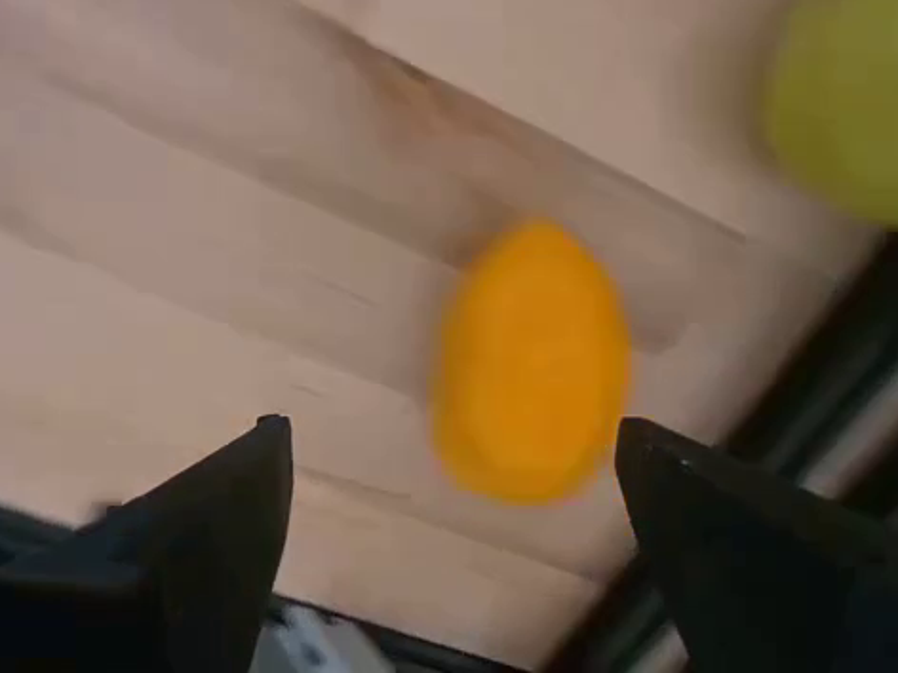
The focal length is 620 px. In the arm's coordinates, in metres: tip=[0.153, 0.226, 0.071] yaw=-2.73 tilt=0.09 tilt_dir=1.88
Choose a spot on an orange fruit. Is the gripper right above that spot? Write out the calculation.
Orange fruit: at (531, 360)
Going straight down, the gripper lands at: (449, 303)
Gap right in the image ≈ 0.020 m
Gap up in the image ≈ -0.009 m
Image right, in the arm's axes = (cos(yaw), sin(yaw)) = (cos(-2.73), sin(-2.73)) = (-0.916, -0.400)
Image up, in the arm's axes = (-sin(yaw), cos(yaw)) = (0.400, -0.916)
Move = gap right × image right + gap up × image up = 0.020 × (-0.916, -0.400) + (-0.009) × (0.400, -0.916) = (-0.022, 0.000) m
Goal = tip + move = (0.153, 0.226) + (-0.022, 0.000) = (0.131, 0.226) m
Length of the move = √((-0.022)² + 0.000²) = 0.022 m
Lined up (within 0.02 m)? 0.022 ≥ 0.02, so no
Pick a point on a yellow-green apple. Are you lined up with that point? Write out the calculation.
Yellow-green apple: at (895, 99)
Going straight down, the gripper lands at: (449, 303)
Gap right in the image ≈ 0.080 m
Gap up in the image ≈ 0.053 m
Image right, in the arm's axes = (cos(yaw), sin(yaw)) = (cos(-2.73), sin(-2.73)) = (-0.916, -0.400)
Image up, in the arm's axes = (-sin(yaw), cos(yaw)) = (0.400, -0.916)
Move = gap right × image right + gap up × image up = 0.080 × (-0.916, -0.400) + 0.053 × (0.400, -0.916) = (-0.052, -0.081) m
Goal = tip + move = (0.153, 0.226) + (-0.052, -0.081) = (0.101, 0.145) m
Length of the move = √((-0.052)² + (-0.081)²) = 0.096 m
Lined up (within 0.02 m)? 0.096 ≥ 0.02, so no
